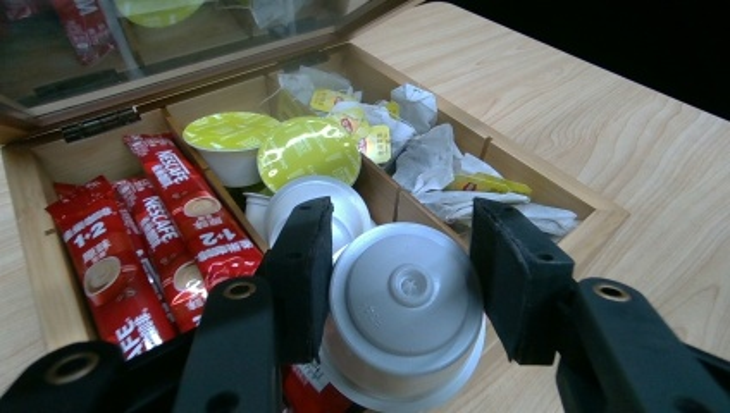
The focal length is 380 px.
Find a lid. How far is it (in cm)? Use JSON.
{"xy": [403, 288], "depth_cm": 8.0}
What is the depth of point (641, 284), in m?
0.239
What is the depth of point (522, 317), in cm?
6.5
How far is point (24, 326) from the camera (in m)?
0.205
